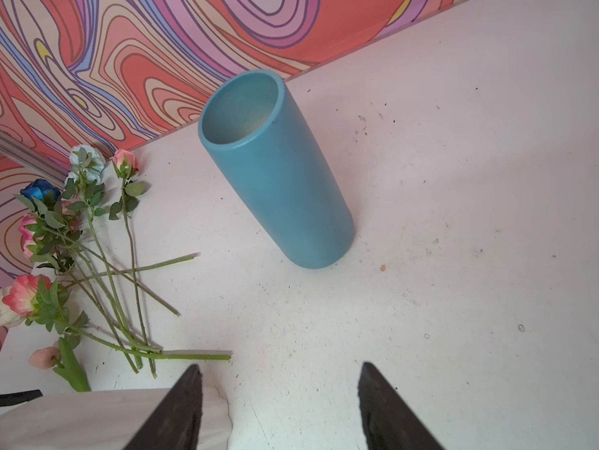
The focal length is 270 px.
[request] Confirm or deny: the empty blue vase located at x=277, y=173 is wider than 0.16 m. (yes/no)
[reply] No.
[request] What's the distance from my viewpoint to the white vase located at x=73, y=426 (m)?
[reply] Around 0.184 m.
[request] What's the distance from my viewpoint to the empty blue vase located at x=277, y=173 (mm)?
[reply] Around 201 mm.
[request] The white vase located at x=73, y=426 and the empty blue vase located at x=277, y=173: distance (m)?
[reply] Around 0.217 m.
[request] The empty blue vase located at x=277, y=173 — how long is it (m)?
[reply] Around 0.219 m.
